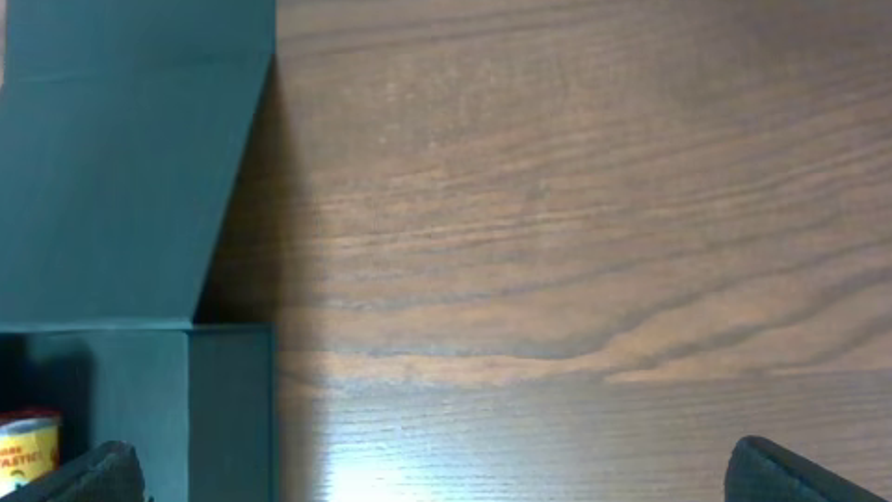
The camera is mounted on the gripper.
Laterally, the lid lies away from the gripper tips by 18.8 cm left.
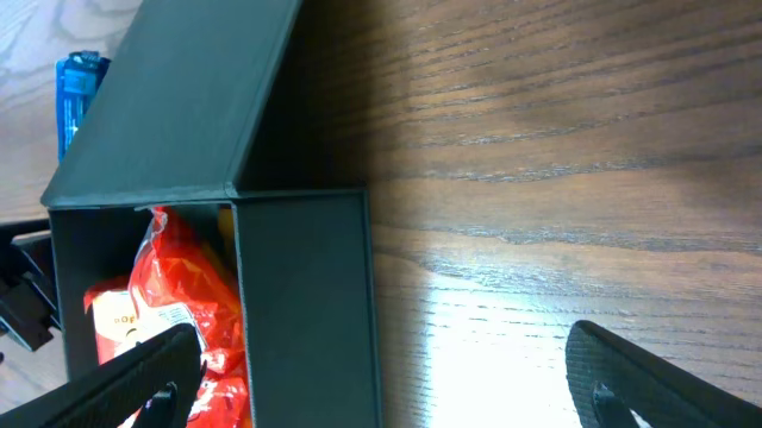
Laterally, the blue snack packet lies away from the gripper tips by 24.4 cm left.
